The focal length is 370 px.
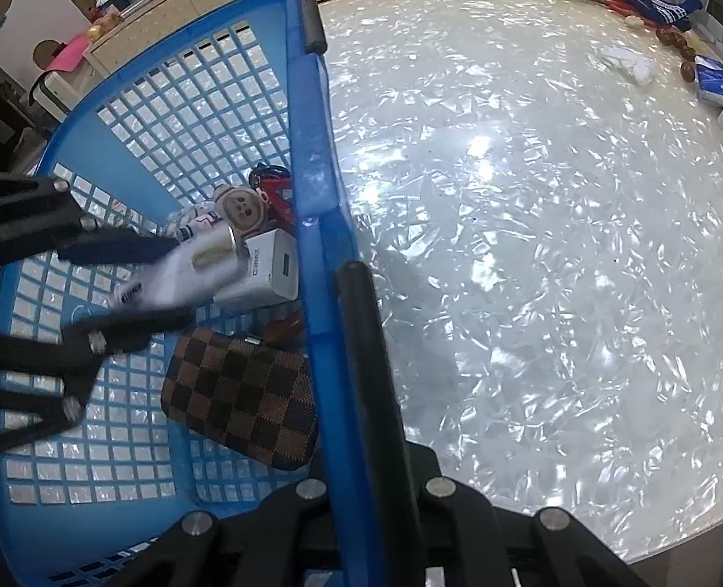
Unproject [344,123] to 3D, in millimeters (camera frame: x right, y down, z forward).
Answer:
(-14, -134, 268)

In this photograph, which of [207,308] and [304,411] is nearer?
[304,411]

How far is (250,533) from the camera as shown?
6.2cm

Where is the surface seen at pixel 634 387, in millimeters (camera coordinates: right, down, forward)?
(146, 48, 154)

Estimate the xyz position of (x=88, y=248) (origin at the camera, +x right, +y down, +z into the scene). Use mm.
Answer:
(-119, -22, 128)

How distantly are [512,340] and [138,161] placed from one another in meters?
0.264

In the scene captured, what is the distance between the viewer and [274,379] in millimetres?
186

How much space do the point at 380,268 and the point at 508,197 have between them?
9.2cm

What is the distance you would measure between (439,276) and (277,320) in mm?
99

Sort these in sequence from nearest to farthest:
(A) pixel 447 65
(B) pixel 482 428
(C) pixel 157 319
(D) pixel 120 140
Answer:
(C) pixel 157 319
(B) pixel 482 428
(D) pixel 120 140
(A) pixel 447 65

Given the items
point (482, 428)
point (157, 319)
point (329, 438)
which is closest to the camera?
point (329, 438)

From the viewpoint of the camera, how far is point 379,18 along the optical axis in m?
0.327

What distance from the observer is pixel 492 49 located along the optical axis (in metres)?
0.269

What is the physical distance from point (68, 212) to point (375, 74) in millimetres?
265

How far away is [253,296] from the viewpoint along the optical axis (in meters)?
0.191

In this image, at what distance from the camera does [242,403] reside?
187 millimetres

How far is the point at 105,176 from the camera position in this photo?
19.4 centimetres

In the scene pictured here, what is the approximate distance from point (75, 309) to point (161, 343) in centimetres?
7.5

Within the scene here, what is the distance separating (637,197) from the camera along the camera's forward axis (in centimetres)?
18.8

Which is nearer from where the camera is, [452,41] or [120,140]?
[120,140]

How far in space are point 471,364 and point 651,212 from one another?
0.161 meters

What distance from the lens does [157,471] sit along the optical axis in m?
0.187

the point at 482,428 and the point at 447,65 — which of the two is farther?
the point at 447,65
